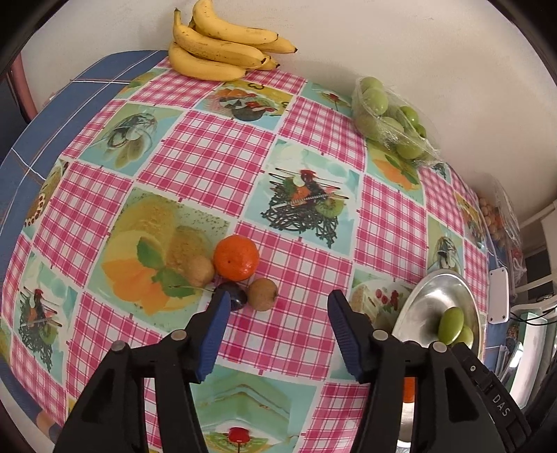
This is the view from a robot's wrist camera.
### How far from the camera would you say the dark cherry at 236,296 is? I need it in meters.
0.159

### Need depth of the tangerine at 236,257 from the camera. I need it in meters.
0.159

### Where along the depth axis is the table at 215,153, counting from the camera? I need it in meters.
0.219

